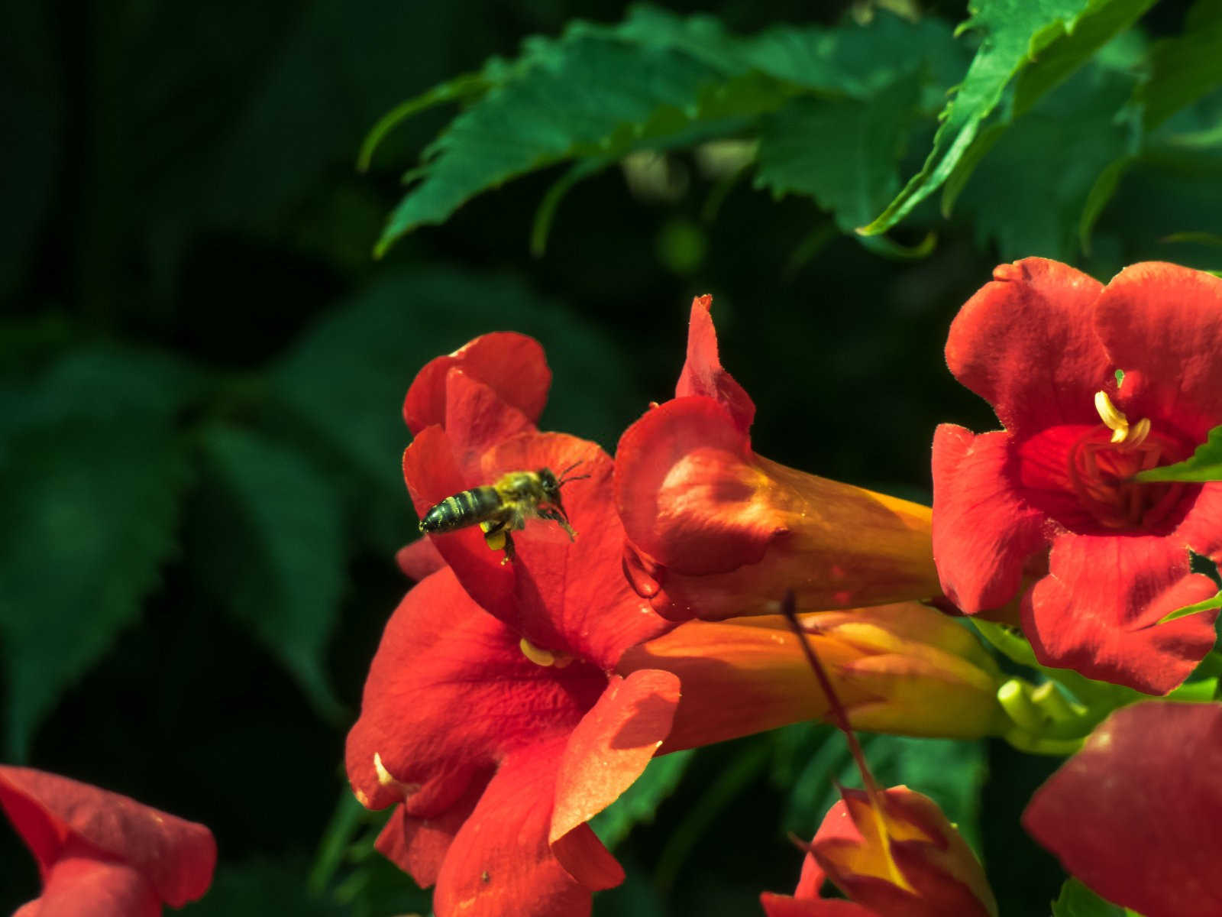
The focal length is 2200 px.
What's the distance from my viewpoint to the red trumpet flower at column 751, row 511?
roughly 21.1 cm
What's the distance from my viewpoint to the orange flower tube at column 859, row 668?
roughly 23.5 cm
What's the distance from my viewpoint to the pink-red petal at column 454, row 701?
roughly 23.1 cm
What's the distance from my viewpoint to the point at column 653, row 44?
roughly 30.3 cm
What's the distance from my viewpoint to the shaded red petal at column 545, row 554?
roughly 22.4 cm
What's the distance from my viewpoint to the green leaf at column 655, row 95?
roughly 29.4 cm
